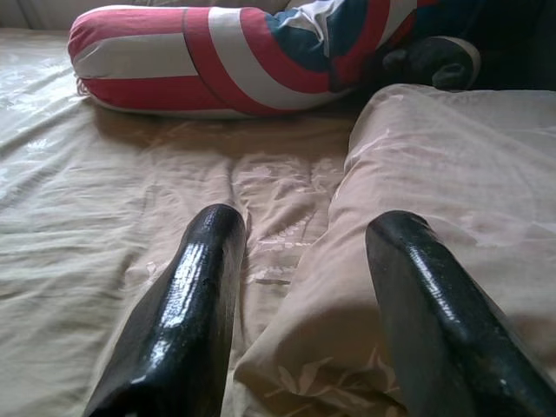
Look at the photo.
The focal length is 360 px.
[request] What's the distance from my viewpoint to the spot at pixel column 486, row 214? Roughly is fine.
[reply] ~14 in
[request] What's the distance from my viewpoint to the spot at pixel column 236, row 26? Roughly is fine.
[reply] ~25 in
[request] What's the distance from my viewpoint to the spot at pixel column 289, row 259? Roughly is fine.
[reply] ~17 in
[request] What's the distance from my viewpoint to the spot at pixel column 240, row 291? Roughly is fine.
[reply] ~16 in
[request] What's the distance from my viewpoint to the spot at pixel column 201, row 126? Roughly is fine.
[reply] ~28 in
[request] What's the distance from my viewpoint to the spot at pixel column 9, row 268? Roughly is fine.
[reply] ~16 in
